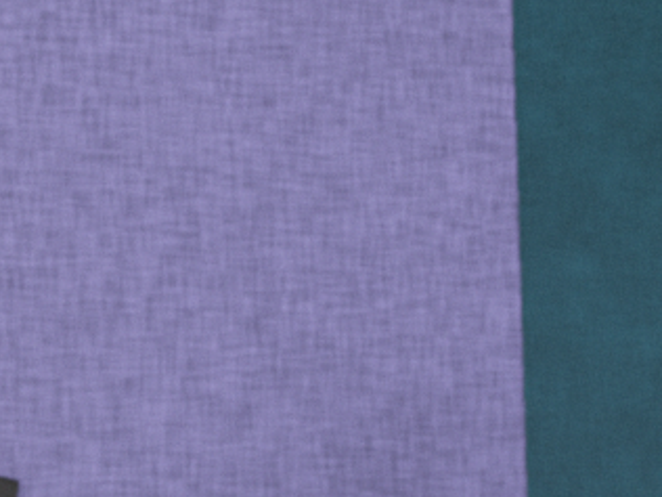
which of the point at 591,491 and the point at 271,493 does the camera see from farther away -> the point at 591,491
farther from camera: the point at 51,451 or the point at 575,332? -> the point at 575,332
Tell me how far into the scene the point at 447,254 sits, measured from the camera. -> 44.8 centimeters
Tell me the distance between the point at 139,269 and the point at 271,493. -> 9.4 centimeters
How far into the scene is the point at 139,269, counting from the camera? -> 40.8 centimeters
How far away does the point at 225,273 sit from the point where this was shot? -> 41.8 centimeters
